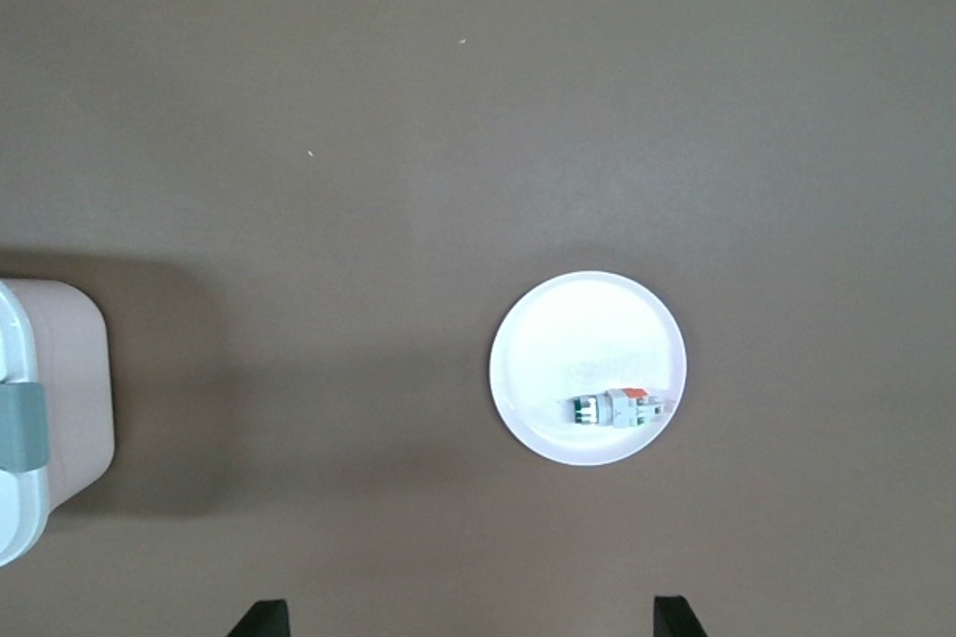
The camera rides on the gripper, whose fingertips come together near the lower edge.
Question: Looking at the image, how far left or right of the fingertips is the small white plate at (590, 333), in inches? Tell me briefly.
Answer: For the small white plate at (590, 333): 3.5 inches right.

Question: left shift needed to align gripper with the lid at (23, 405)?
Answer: Yes.

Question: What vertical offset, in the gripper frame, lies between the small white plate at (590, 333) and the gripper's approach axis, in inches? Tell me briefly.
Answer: A correction of 2.3 inches up.

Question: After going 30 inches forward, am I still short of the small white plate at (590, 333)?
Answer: No.

